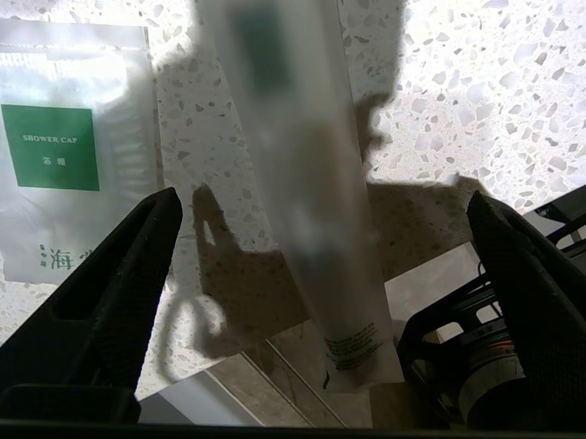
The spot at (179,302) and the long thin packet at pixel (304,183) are 3 inches apart.
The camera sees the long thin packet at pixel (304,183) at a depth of 6 inches.
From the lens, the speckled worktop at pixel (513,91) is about 5 inches away.
